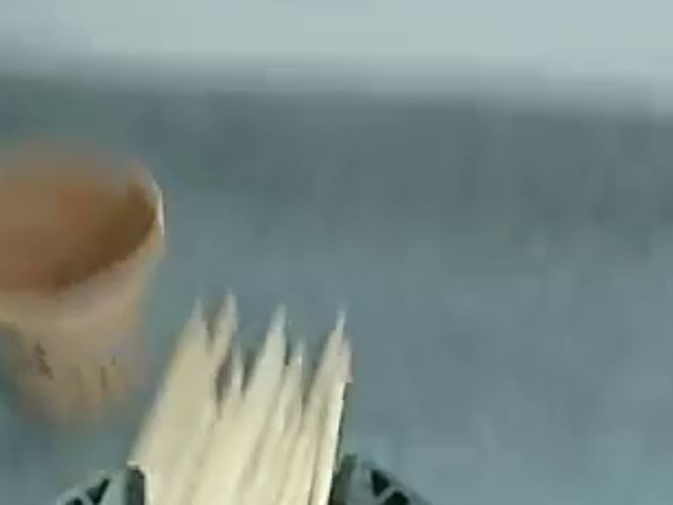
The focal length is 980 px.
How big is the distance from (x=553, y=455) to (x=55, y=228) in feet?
0.672

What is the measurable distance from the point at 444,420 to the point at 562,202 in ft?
0.415

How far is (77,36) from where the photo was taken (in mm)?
514

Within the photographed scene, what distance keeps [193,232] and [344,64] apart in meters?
0.136

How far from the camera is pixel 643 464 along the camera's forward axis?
0.367 meters

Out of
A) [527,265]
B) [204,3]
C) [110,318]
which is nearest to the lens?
[110,318]

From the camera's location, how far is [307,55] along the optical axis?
20.48 inches

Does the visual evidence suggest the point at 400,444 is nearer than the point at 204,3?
Yes

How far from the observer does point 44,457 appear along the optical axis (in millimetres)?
354

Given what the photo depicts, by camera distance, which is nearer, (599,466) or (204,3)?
(599,466)

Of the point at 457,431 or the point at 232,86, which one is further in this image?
the point at 232,86

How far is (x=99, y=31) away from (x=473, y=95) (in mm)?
197

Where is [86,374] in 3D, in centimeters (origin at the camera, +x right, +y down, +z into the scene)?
(-9.1, 4.5, 35.2)

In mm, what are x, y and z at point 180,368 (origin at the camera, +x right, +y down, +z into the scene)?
(-61, 45, 379)

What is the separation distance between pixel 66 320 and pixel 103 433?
0.057 metres

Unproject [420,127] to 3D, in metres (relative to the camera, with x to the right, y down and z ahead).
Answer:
(0.038, -0.058, 0.468)

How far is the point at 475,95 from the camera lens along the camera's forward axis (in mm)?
485

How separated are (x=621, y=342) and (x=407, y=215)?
0.100m

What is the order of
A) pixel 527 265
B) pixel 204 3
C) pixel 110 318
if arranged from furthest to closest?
pixel 204 3
pixel 527 265
pixel 110 318

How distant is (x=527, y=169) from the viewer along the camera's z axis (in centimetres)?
45.6

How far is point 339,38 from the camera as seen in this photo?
52.4cm

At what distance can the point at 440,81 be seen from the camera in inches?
19.39

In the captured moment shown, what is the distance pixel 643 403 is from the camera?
1.254ft
